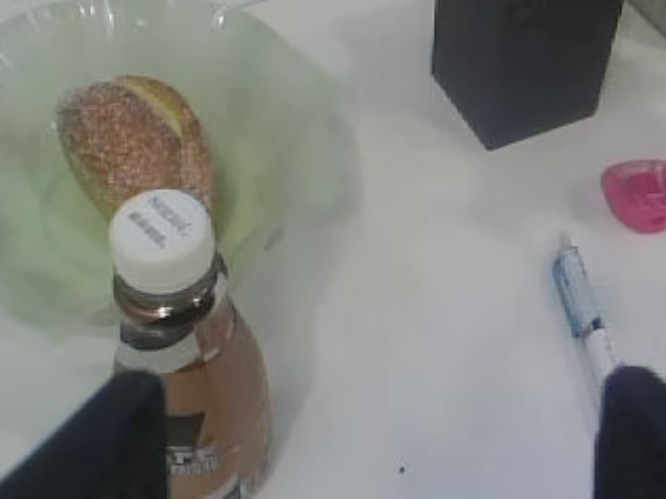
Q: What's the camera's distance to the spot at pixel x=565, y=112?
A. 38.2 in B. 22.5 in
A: B. 22.5 in
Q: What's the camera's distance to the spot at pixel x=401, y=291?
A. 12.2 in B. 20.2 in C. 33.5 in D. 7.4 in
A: B. 20.2 in
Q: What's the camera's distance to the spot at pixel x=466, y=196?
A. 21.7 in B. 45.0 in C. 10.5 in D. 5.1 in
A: A. 21.7 in
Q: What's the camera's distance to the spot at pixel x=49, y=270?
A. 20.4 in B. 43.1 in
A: A. 20.4 in
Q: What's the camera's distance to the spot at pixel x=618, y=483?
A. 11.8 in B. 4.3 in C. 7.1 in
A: B. 4.3 in
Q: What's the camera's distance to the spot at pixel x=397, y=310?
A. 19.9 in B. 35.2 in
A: A. 19.9 in
